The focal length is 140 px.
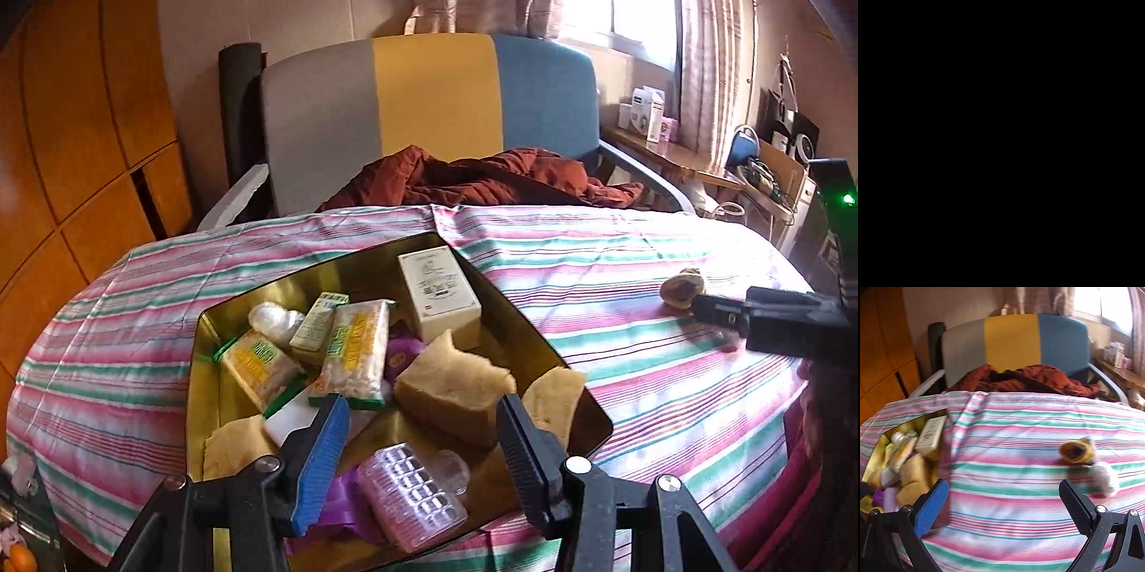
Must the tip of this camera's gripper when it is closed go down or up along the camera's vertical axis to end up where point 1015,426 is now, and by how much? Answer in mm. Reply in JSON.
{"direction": "up", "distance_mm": 54}

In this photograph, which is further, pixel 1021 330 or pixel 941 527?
pixel 1021 330

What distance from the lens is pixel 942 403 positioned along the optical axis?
47.1 centimetres

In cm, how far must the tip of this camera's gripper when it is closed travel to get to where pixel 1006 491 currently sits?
10.7

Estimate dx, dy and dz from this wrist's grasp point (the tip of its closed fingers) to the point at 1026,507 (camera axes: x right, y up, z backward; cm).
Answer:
(3.6, -7.8, -6.4)

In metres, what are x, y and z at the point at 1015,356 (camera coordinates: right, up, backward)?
(0.090, 0.514, -0.841)

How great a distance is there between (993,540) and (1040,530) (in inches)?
2.84

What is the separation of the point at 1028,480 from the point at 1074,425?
0.666 feet

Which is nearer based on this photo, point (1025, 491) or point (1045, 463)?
point (1025, 491)

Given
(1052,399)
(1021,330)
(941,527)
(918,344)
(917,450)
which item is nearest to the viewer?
(941,527)

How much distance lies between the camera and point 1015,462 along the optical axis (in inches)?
10.17

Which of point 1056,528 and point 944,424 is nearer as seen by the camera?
point 1056,528

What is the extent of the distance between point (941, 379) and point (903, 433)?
0.845m

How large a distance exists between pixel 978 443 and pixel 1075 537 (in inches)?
10.73

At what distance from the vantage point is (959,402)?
45.7 cm

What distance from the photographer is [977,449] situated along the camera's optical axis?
0.288 metres

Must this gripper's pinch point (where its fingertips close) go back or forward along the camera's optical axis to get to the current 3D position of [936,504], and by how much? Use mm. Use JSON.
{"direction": "back", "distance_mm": 46}

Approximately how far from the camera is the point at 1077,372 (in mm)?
808

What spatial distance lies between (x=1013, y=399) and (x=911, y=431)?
0.331 metres

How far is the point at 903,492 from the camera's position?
0.480ft

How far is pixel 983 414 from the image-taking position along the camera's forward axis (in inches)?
14.93

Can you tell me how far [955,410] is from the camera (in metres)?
0.419

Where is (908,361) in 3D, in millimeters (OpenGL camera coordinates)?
(-980, 736, -1024)

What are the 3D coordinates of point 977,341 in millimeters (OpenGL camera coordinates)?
(-184, 647, -827)

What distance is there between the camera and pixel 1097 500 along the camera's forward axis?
0.571ft

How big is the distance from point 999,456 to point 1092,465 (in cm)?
19.3

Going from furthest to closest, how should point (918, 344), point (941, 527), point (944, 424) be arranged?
point (918, 344)
point (944, 424)
point (941, 527)
